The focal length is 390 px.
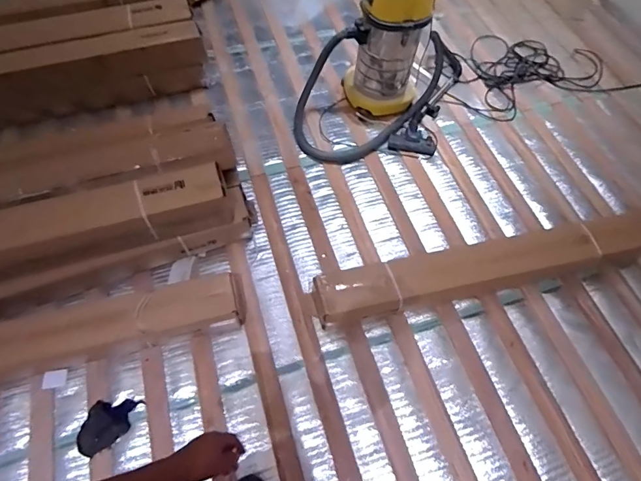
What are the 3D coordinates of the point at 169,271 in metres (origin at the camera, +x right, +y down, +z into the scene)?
(-0.649, 0.133, 1.664)

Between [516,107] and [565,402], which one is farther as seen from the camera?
[516,107]

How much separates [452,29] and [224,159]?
1.771m

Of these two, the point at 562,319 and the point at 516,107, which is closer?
the point at 562,319

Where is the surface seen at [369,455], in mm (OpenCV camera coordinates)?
(168, 734, 1323)

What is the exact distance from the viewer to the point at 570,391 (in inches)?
57.27

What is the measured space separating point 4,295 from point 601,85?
10.151 ft

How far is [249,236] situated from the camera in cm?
177.5

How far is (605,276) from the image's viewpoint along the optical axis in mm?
1662

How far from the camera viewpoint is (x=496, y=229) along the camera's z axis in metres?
1.737

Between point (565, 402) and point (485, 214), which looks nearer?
point (565, 402)

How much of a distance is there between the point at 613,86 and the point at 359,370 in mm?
2183

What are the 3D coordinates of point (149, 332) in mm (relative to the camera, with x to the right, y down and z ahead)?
(-653, 354, 1484)

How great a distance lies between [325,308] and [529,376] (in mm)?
814

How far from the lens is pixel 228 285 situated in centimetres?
151.5

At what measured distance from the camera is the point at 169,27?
1.878m

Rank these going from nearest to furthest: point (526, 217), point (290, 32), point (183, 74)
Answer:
point (526, 217) < point (183, 74) < point (290, 32)

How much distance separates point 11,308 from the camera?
1459 mm

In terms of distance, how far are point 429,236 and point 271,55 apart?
4.754 ft

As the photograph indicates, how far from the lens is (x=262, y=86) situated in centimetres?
217.5

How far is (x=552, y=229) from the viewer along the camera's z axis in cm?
168.6

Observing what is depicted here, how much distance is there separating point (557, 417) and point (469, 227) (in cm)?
80.9

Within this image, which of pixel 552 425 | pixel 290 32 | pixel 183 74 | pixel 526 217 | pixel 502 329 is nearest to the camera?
pixel 552 425
